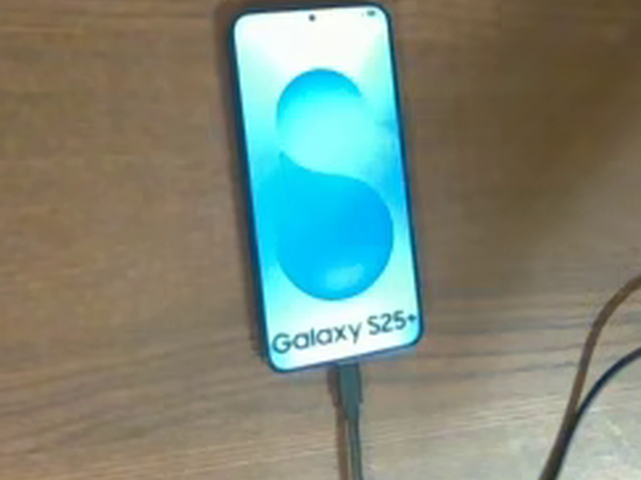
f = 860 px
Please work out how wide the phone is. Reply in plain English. I'd say 7.3 centimeters.
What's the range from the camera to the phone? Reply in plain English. Roughly 38.0 centimeters.
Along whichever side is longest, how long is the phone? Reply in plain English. I'd say 15.7 centimeters.
